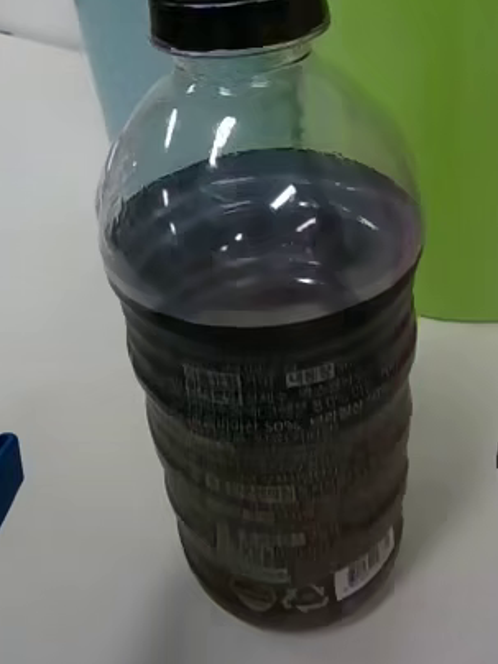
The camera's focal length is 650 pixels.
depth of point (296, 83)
0.113 metres

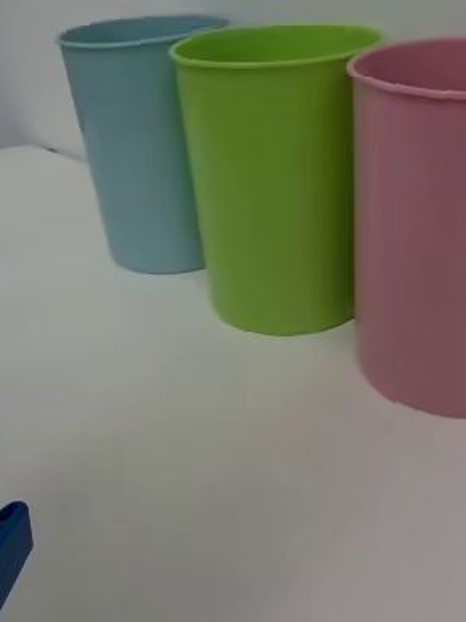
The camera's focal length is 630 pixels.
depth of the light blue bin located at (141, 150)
0.569 metres

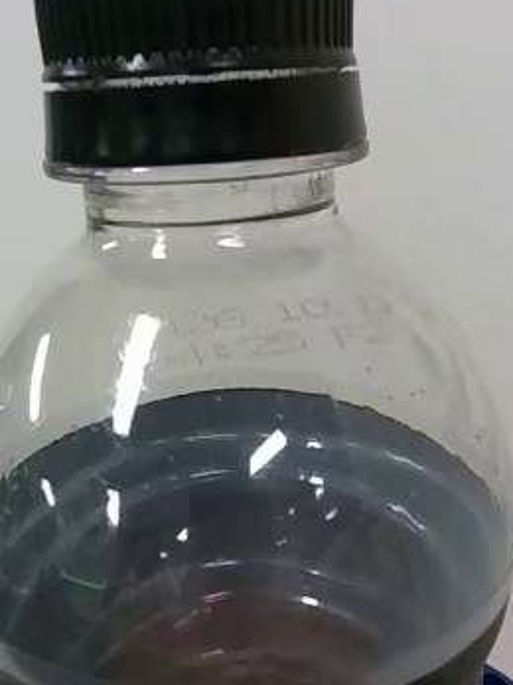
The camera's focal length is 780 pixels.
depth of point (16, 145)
0.396 metres

